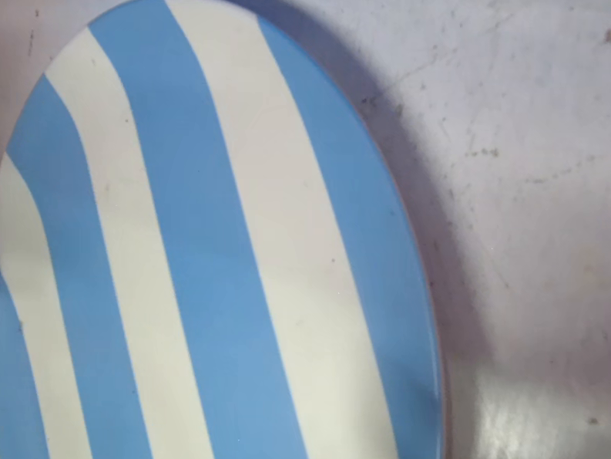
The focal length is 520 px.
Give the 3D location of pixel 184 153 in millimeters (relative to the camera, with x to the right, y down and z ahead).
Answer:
(-33, -20, 156)

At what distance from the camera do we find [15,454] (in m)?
0.227

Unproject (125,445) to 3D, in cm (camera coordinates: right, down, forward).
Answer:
(-5.7, 6.6, 17.9)

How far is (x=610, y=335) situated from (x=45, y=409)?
0.654 ft

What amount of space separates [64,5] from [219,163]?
0.105 m

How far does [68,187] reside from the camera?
7.66 inches

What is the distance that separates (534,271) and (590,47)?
4.2cm

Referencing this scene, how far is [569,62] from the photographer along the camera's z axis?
0.094 meters

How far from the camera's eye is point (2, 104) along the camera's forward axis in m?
0.238

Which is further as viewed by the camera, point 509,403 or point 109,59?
point 109,59

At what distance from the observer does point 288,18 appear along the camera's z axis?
0.138 meters

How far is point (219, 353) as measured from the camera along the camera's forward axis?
150 millimetres

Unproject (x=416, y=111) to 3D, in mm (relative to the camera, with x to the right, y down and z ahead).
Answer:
(25, -25, 115)

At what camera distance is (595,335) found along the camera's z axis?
9.2 cm

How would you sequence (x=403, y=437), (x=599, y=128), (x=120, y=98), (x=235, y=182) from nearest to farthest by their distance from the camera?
1. (x=599, y=128)
2. (x=403, y=437)
3. (x=235, y=182)
4. (x=120, y=98)

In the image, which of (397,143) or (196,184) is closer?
(397,143)

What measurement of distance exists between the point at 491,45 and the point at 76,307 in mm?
160

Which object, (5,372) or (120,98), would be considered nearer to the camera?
(120,98)

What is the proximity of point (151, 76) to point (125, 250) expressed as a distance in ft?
0.168

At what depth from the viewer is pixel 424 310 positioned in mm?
107

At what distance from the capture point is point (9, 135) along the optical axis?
9.26 inches

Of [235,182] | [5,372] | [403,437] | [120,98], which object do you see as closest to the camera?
[403,437]

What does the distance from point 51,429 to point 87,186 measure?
88 mm
